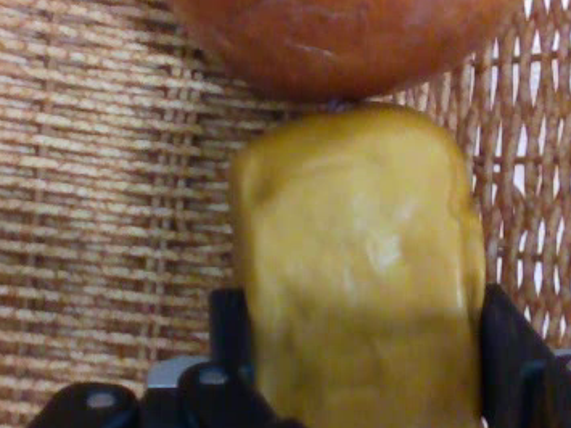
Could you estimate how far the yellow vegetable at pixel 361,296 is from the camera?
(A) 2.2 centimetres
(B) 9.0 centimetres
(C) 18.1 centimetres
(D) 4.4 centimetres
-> C
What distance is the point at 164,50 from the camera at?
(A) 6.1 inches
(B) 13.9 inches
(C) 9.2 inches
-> C
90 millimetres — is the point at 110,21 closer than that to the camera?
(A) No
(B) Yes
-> A
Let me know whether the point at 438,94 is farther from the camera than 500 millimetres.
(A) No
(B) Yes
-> A
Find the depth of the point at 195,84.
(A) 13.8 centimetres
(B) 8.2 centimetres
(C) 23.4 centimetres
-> C
